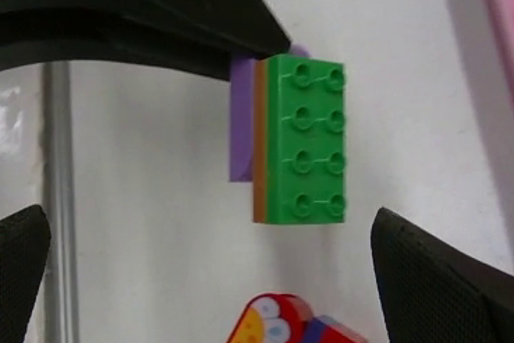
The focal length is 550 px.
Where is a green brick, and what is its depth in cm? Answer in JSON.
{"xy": [304, 88], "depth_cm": 20.5}
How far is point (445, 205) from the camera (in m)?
0.323
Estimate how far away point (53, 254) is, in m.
0.439
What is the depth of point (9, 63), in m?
0.212
